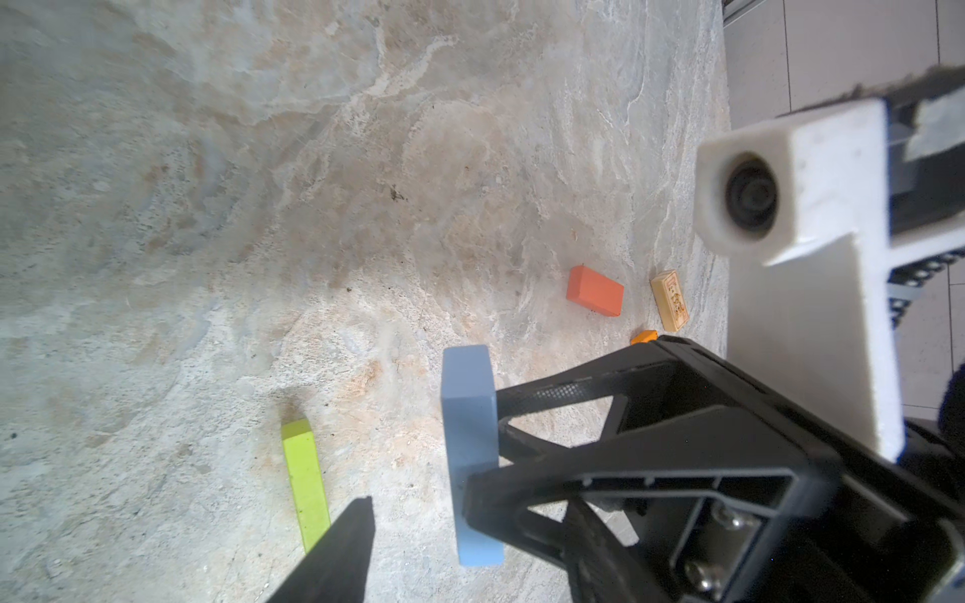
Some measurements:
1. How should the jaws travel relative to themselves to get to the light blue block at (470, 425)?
Right by 0.2 centimeters, then up by 2.2 centimeters, then forward by 1.0 centimeters.
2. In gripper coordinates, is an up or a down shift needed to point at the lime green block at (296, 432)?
Down.
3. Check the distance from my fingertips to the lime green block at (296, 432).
Roughly 12.5 centimeters.
